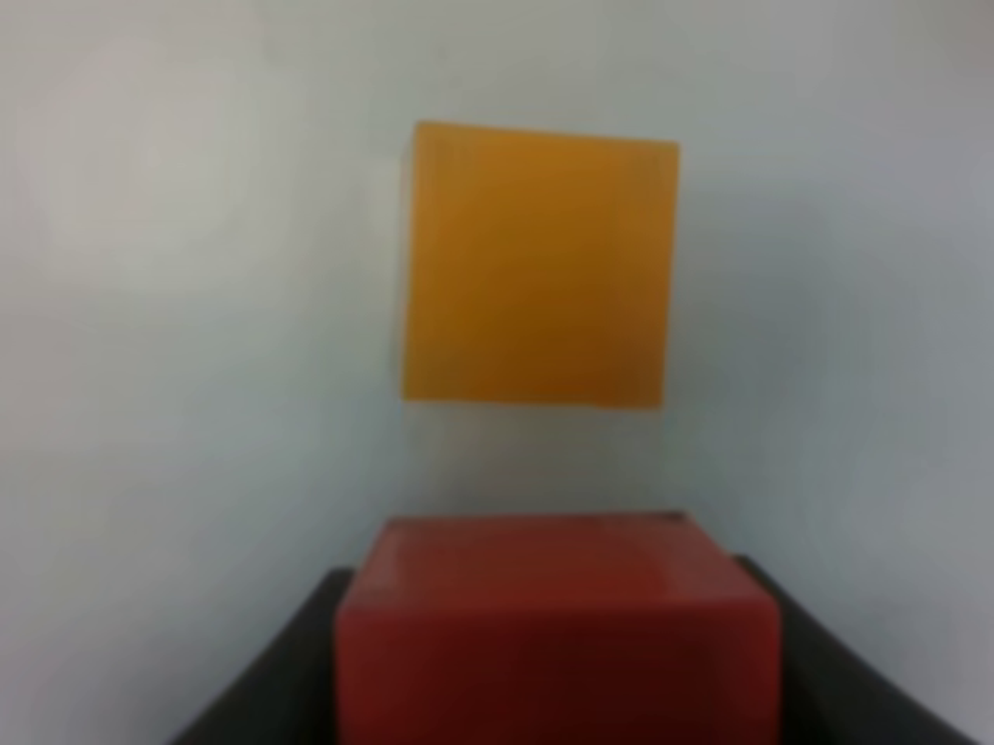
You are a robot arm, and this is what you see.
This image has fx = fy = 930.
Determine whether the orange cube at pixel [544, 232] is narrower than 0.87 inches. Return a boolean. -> false
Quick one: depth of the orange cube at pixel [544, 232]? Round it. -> 5 inches
